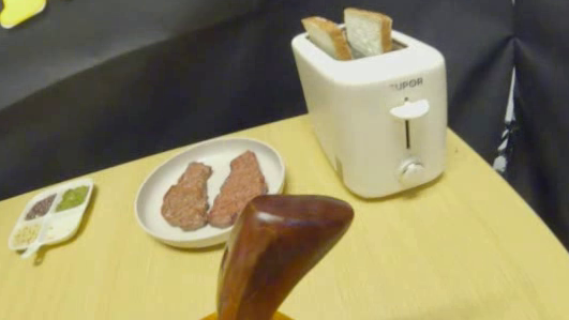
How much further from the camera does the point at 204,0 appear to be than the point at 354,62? roughly 9.8 in
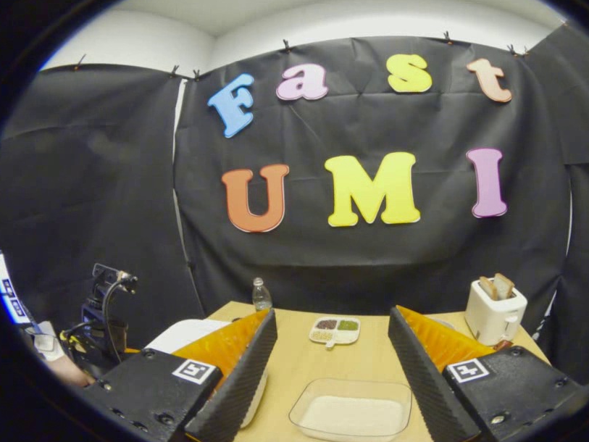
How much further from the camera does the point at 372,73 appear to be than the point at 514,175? roughly 7.0 in
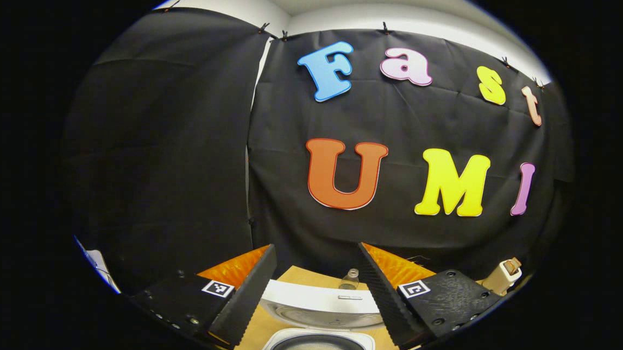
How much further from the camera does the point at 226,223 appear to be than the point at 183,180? roughly 6.2 in
